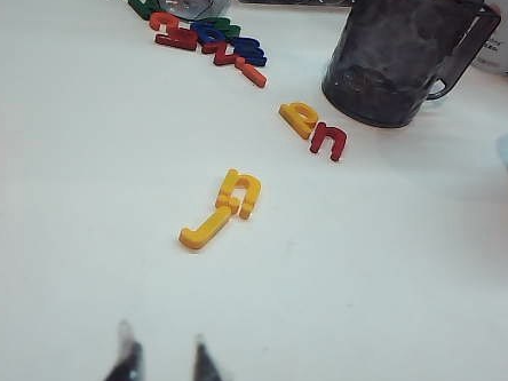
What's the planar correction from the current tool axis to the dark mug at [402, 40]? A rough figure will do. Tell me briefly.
Shift 12 cm to the right and 3 cm down.
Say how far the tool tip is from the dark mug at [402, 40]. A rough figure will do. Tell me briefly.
About 29 cm.
